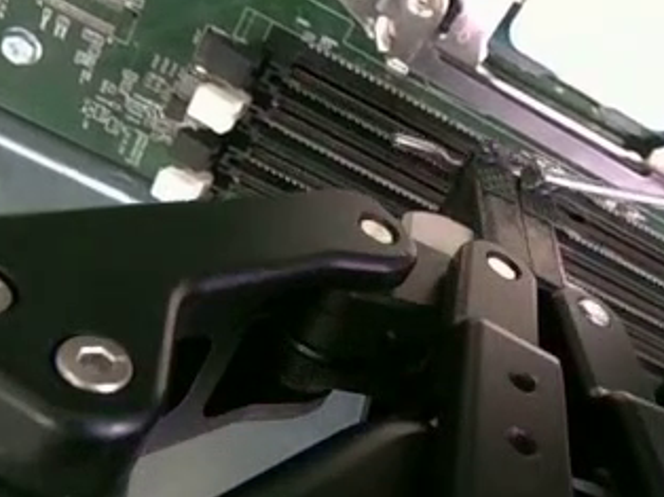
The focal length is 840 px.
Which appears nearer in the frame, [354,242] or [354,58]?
[354,242]

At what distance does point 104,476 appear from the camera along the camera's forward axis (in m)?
0.074

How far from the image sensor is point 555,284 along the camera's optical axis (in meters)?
0.123

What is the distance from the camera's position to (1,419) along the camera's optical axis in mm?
70

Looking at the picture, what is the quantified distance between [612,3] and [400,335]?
77mm

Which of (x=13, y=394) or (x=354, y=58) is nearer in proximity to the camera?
(x=13, y=394)

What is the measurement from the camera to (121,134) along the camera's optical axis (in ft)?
0.612

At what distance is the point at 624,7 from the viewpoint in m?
0.146

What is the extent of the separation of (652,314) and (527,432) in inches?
4.83

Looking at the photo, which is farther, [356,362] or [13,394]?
[356,362]

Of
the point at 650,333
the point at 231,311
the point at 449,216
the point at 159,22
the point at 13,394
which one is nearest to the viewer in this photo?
the point at 13,394

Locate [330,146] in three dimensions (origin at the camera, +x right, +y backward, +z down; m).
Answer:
(0.000, -0.177, -0.021)

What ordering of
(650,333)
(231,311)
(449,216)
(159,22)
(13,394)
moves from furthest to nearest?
1. (650,333)
2. (159,22)
3. (449,216)
4. (231,311)
5. (13,394)

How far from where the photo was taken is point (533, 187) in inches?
6.05

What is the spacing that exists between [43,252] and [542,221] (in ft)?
0.284

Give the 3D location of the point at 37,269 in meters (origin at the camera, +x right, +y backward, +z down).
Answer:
(-0.027, -0.082, 0.002)

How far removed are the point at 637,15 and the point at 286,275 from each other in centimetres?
8.9

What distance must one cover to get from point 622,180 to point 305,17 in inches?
2.88

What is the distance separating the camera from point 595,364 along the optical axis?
0.107 metres

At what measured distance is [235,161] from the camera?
0.172 meters

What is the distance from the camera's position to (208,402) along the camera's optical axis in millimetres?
103

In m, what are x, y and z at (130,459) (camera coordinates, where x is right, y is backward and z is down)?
(-0.017, -0.075, 0.018)
